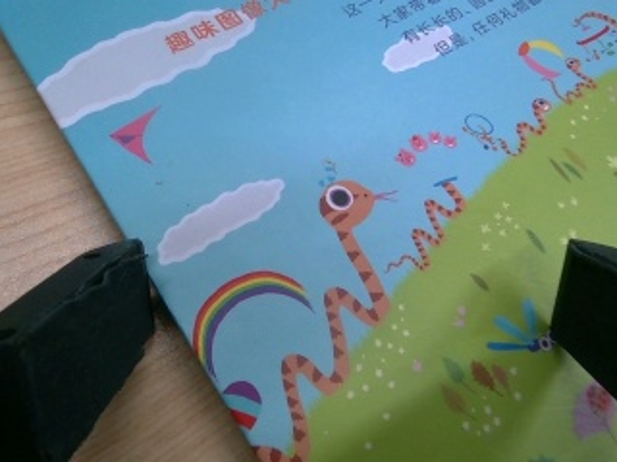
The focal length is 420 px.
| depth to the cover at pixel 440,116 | 11 centimetres |
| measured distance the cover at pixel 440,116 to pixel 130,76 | 8 centimetres |
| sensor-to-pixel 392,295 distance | 9 centimetres |
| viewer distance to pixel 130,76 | 10 centimetres |
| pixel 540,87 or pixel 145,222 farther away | pixel 540,87 |
